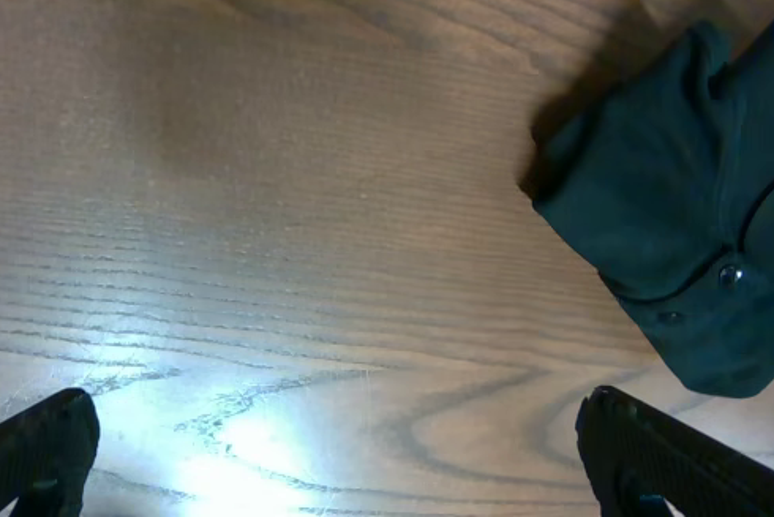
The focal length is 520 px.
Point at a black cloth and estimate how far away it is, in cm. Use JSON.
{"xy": [675, 198], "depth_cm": 28.2}
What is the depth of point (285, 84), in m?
0.26
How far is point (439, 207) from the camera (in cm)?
29.5
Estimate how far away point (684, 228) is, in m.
0.28
